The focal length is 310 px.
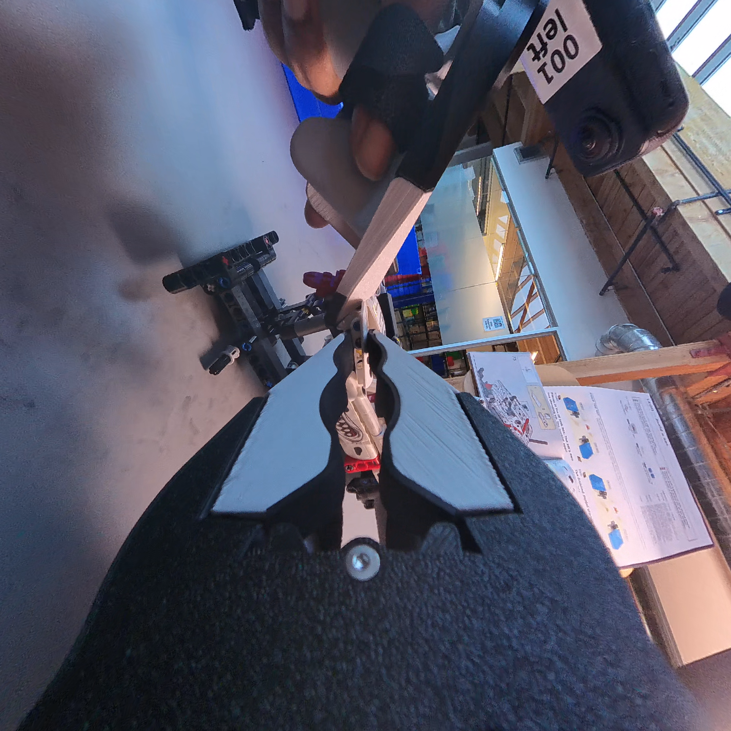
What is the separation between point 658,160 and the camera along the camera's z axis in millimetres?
3148

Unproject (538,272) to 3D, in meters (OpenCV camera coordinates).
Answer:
(2.462, -1.327, 4.354)

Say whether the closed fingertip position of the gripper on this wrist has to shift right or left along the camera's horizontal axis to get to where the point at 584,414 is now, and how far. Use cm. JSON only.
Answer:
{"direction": "right", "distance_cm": 39.2}

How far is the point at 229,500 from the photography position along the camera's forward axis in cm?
6.5

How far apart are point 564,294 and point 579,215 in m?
1.44

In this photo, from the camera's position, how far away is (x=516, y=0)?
0.10m

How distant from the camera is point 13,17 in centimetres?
8.9

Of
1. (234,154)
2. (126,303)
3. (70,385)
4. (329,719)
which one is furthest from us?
(234,154)

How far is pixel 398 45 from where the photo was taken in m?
0.10

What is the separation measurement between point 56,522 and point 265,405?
60 millimetres

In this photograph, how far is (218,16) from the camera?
0.665 ft

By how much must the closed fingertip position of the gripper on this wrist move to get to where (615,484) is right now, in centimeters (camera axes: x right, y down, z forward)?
(41.6, 21.2, 35.8)

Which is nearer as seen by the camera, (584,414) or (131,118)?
(131,118)

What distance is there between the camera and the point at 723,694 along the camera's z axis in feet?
1.34

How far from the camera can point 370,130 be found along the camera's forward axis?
4.35 inches

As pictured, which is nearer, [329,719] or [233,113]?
[329,719]

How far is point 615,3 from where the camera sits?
4.66 inches

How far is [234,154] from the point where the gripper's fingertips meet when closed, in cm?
15.2

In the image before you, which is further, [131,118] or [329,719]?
[131,118]

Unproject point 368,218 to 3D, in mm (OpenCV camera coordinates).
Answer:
(1, -61, 127)

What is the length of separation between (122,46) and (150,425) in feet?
0.50

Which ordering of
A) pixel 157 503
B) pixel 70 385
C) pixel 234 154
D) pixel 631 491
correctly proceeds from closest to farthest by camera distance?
1. pixel 157 503
2. pixel 70 385
3. pixel 234 154
4. pixel 631 491

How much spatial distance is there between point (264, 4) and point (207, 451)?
17.3cm

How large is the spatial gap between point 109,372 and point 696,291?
15.287 ft

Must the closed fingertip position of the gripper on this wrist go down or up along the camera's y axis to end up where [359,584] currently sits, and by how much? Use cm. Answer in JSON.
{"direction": "down", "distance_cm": 5.0}

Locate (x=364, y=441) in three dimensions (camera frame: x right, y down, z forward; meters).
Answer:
(0.000, 0.040, 0.161)

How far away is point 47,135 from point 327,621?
149 millimetres
